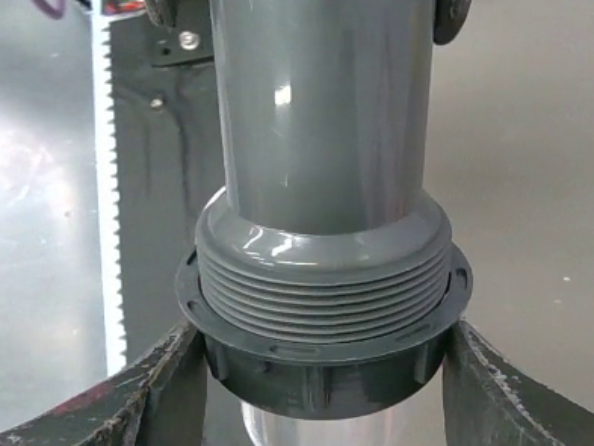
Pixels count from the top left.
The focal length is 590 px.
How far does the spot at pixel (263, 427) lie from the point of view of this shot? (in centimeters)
About 13.8 cm
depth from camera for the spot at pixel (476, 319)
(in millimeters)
About 381 mm
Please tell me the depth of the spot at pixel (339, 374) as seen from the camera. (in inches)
About 4.6 in
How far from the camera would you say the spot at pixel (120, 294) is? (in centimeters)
About 43.7 cm
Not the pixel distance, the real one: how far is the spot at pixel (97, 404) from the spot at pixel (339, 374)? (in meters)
About 0.046 m
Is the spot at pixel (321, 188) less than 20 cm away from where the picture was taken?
Yes
